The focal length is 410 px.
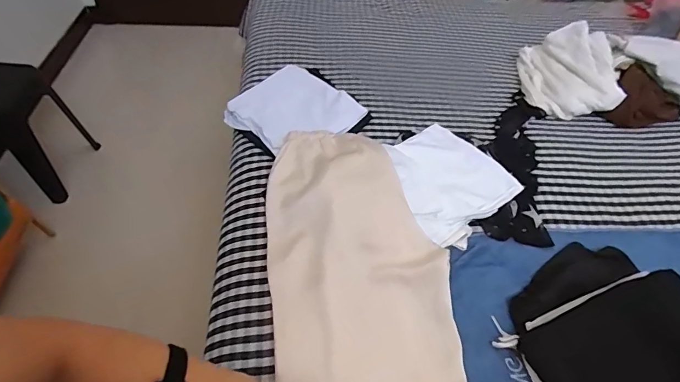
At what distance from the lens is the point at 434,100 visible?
113.8cm

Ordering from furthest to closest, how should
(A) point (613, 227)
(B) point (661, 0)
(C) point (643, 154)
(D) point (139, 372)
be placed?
(B) point (661, 0), (C) point (643, 154), (A) point (613, 227), (D) point (139, 372)

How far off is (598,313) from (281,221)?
561mm

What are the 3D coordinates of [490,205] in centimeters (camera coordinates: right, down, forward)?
(31.1, 3.0, 83.8)

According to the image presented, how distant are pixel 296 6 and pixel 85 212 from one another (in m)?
1.16

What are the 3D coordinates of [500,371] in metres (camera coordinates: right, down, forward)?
(0.255, 0.286, 0.650)

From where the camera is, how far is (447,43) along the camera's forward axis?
1385 millimetres

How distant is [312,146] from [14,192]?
4.354 feet

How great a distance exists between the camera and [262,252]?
75.8 cm

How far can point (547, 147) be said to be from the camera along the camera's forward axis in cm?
100.3

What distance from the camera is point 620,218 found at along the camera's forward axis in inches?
34.41

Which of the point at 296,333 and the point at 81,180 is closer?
the point at 296,333

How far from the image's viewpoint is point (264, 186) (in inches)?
33.64

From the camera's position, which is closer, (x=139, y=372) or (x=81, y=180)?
(x=139, y=372)

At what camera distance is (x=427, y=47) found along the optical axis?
1359mm

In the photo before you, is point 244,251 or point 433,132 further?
point 433,132

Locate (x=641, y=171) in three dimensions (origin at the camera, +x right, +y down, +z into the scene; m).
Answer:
(0.754, -0.049, 1.005)

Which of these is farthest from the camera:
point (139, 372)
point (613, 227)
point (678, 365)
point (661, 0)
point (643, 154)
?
point (661, 0)

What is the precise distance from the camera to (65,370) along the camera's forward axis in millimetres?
364

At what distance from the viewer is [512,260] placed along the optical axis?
2.572 ft

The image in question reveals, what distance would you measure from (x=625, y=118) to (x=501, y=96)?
1.066ft

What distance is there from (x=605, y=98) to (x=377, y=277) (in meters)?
0.83

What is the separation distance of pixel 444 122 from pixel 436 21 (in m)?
0.63
